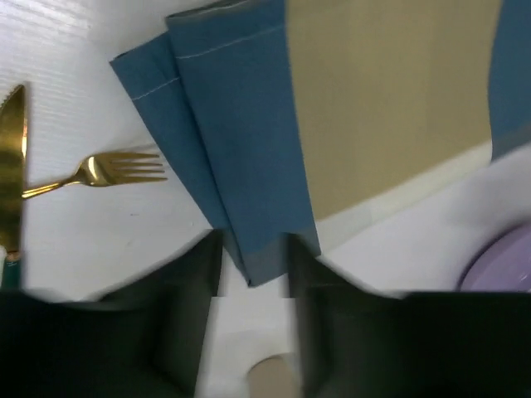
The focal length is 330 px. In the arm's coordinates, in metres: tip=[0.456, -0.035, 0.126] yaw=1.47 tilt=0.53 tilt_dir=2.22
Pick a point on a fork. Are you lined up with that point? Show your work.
Fork: pixel (105, 169)
Where the gripper would land: (203, 161)
Error right in the picture ≈ -0.063 m
Error up in the picture ≈ 0.001 m
Picture right, in the arm's axes = (cos(yaw), sin(yaw)) = (cos(1.47), sin(1.47)) = (0.101, 0.995)
Picture up, in the arm's axes = (-sin(yaw), cos(yaw)) = (-0.995, 0.101)
Move = error right × picture right + error up × picture up = -0.063 × (0.101, 0.995) + 0.001 × (-0.995, 0.101) = (-0.007, -0.063) m
Target = tip + move = (0.456, -0.035) + (-0.007, -0.063) = (0.449, -0.098) m
Length of the move = √((-0.007)² + (-0.063)²) = 0.063 m
Lined up (within 0.02 m)? 0.063 ≥ 0.02, so no
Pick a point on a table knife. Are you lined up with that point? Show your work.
Table knife: pixel (13, 109)
Where the gripper would land: (203, 161)
Error right in the picture ≈ -0.101 m
Error up in the picture ≈ 0.044 m
Picture right, in the arm's axes = (cos(yaw), sin(yaw)) = (cos(1.47), sin(1.47)) = (0.101, 0.995)
Picture up, in the arm's axes = (-sin(yaw), cos(yaw)) = (-0.995, 0.101)
Move = error right × picture right + error up × picture up = -0.101 × (0.101, 0.995) + 0.044 × (-0.995, 0.101) = (-0.054, -0.096) m
Target = tip + move = (0.456, -0.035) + (-0.054, -0.096) = (0.402, -0.131) m
Length of the move = √((-0.054)² + (-0.096)²) = 0.110 m
Lined up (within 0.02 m)? 0.110 ≥ 0.02, so no
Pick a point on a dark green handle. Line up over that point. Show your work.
Dark green handle: pixel (12, 269)
Where the gripper would land: (203, 161)
Error right in the picture ≈ -0.139 m
Error up in the picture ≈ -0.065 m
Picture right, in the arm's axes = (cos(yaw), sin(yaw)) = (cos(1.47), sin(1.47)) = (0.101, 0.995)
Picture up, in the arm's axes = (-sin(yaw), cos(yaw)) = (-0.995, 0.101)
Move = error right × picture right + error up × picture up = -0.139 × (0.101, 0.995) + (-0.065) × (-0.995, 0.101) = (0.051, -0.145) m
Target = tip + move = (0.456, -0.035) + (0.051, -0.145) = (0.507, -0.180) m
Length of the move = √(0.051² + (-0.145)²) = 0.154 m
Lined up before the move (within 0.02 m)? 0.154 ≥ 0.02, so no
